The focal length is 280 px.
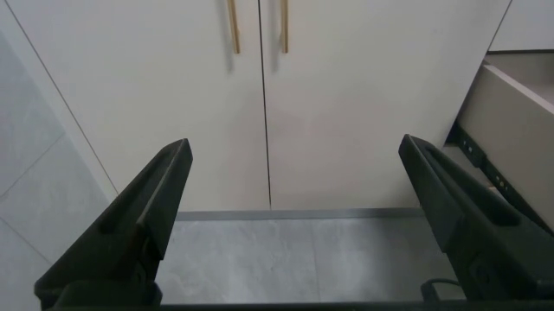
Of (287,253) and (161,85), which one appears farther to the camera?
(287,253)

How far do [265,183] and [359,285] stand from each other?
0.388 metres

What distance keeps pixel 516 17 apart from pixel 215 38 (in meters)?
0.525

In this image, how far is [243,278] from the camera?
797 millimetres

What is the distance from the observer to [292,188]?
2.526ft

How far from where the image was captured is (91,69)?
526 mm

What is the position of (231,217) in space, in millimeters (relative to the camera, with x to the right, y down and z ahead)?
(-144, 191, 935)

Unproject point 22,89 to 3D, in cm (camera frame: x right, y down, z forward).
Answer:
(-46.5, -13.0, 51.2)

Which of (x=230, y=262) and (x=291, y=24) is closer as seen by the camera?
(x=291, y=24)

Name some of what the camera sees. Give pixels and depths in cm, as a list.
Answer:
- cabinet doors (259, 78): 55.0 cm

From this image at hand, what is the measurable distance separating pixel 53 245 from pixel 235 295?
0.443m

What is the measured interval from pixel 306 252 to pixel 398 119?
1.553ft

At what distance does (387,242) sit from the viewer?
87.0 cm

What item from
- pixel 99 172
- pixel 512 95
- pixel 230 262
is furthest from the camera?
pixel 230 262

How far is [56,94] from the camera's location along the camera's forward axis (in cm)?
55.6

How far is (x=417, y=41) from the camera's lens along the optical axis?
1.651 feet

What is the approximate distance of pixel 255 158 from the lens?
690 millimetres

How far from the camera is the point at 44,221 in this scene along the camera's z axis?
1.835 ft
